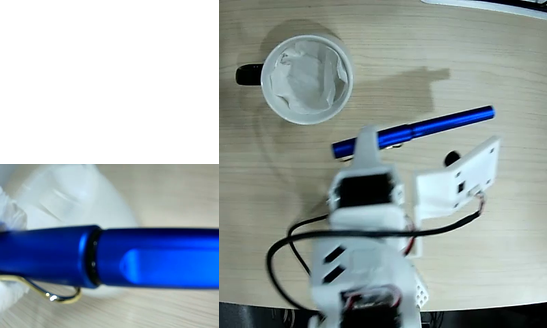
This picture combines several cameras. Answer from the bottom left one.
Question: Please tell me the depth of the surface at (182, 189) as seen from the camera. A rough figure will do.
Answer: 19 cm

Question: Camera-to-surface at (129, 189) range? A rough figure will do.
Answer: 22 cm

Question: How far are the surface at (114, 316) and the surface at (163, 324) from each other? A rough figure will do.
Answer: 4 cm

